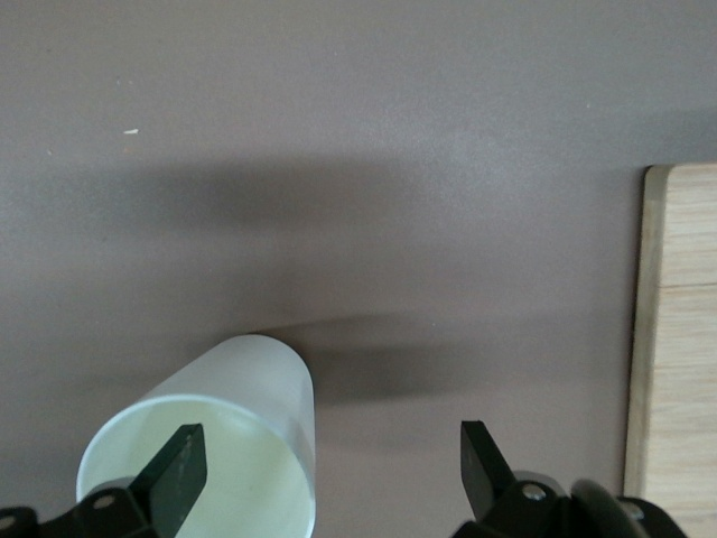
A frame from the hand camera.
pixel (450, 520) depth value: 22 cm.
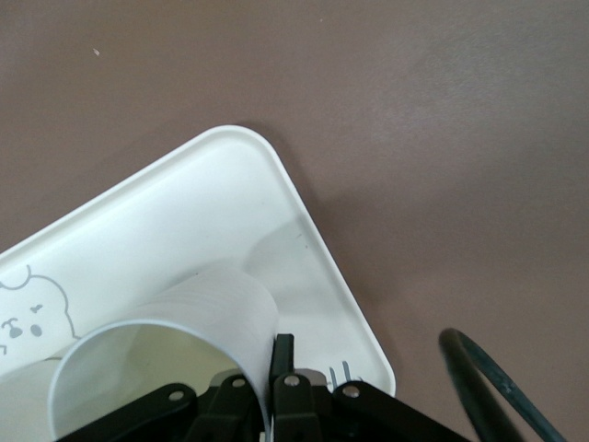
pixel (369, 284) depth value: 24 cm.
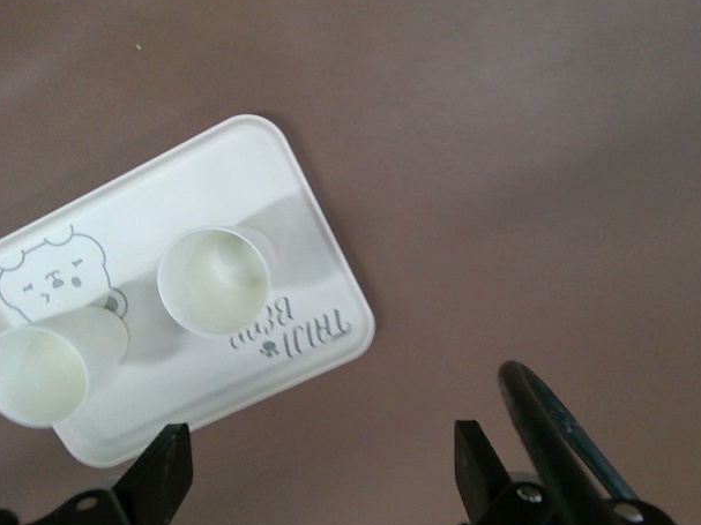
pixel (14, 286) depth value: 38 cm.
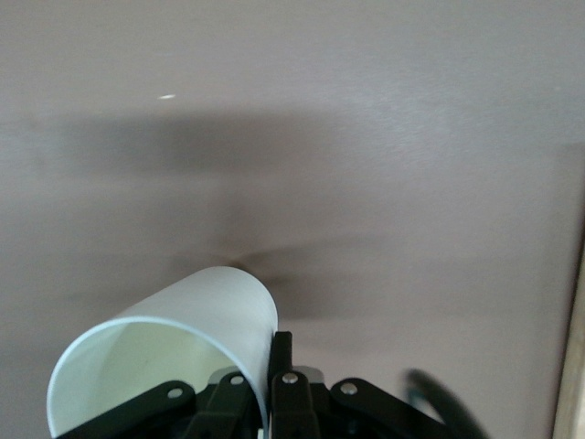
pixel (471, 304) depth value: 20 cm.
